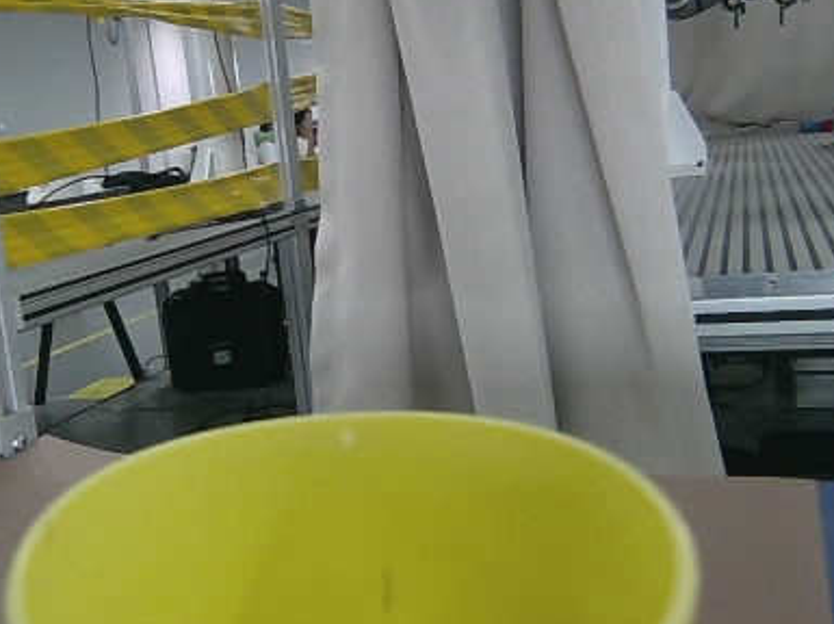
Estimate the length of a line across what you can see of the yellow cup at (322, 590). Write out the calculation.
Real span ≈ 7.6 cm
Opposite edges: (7, 590), (696, 590)
Span in the image = 696 - 7 = 689 px
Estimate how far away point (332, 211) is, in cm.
99.8
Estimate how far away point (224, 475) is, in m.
0.147
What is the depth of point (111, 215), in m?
1.707
